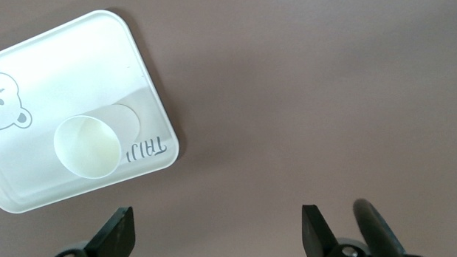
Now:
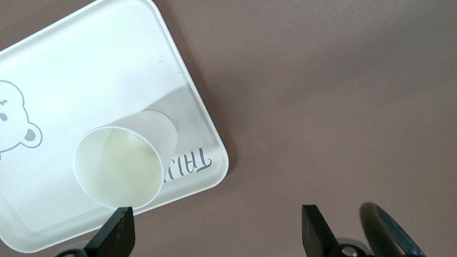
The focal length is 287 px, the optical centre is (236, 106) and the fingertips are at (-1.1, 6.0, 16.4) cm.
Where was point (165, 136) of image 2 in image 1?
[127, 125]
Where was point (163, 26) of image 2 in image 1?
[131, 40]
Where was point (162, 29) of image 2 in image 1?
[130, 42]
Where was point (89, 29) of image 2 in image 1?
[72, 38]
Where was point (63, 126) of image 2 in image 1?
[48, 112]
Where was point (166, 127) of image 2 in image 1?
[130, 118]
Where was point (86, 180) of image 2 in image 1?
[65, 156]
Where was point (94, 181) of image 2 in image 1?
[71, 157]
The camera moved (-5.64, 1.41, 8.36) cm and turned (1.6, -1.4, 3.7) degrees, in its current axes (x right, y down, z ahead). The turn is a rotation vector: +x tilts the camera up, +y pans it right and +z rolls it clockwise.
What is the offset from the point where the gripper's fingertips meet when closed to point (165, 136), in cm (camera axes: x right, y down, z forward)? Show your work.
In image 1: (127, 125)
Lens distortion: small
Corrected for the turn = (127, 125) rotated by (-1.6, 1.4, -3.7) degrees = (136, 140)
Disparity in x = 136 - 165 = -29 px
Pixels from centre = 136 - 236 = -100 px
Depth = (focal length * move right - pixels from centre * move ahead) / disparity = (287 * (-5.64) - (-100) * 8.36) / (-29) = (-1618.68 - (-836)) / (-29) = -782.68 / (-29) = 27.0 cm
Right of the camera = (x - centre x) * depth / focal length = (165 - 236) * 27.0 / 287 = -6.7 cm
Down from the camera = (y - centre y) * depth / focal length = (136 - 106) * 27.0 / 287 = 2.8 cm
Offset = (right, down, depth) - fingertips = (-6.7, 2.8, 27.0) - (-1.1, 6.0, 16.4) = (-5.6, -3.2, 10.6) cm
Between the fingers? no
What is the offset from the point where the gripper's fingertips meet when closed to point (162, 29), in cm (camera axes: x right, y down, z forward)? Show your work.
In image 1: (130, 42)
Lens distortion: small
Corrected for the turn = (130, 42) rotated by (-1.6, 1.4, -3.7) degrees = (135, 58)
Disparity in y = 58 - 29 = 29 px
Pixels from centre = 58 - 106 = -48 px
Depth = (focal length * move down - pixels from centre * move ahead) / disparity = (287 * 1.41 - (-48) * 8.36) / 29 = (404.67 - (-401.28)) / 29 = 805.95 / 29 = 27.8 cm
Right of the camera = (x - centre x) * depth / focal length = (162 - 236) * 27.8 / 287 = -7.2 cm
Down from the camera = (y - centre y) * depth / focal length = (29 - 106) * 27.8 / 287 = -7.5 cm
Offset = (right, down, depth) - fingertips = (-7.2, -7.5, 27.8) - (-1.1, 6.0, 16.4) = (-6.1, -13.5, 11.4) cm
Between the fingers? no
